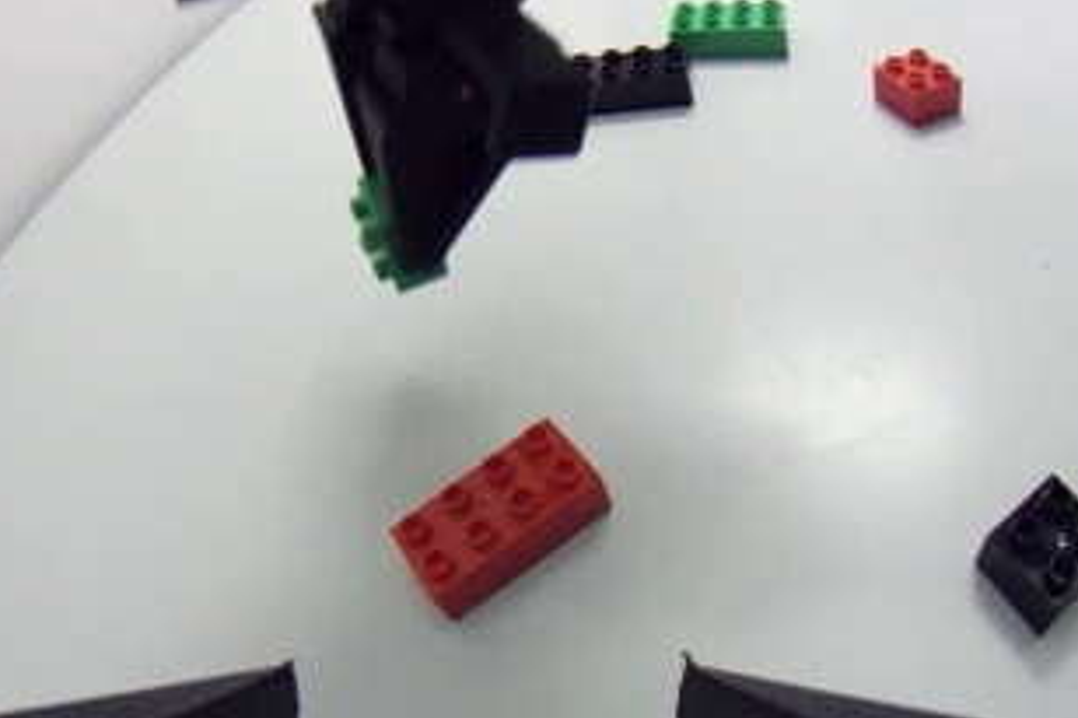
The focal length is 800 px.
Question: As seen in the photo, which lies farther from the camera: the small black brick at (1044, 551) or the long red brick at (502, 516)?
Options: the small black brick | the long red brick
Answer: the long red brick

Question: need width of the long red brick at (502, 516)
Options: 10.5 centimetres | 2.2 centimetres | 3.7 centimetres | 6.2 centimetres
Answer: 3.7 centimetres

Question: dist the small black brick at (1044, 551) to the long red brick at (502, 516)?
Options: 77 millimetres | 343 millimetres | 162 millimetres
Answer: 162 millimetres

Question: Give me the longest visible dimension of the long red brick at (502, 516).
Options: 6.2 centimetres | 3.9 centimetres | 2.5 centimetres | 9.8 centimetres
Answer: 6.2 centimetres

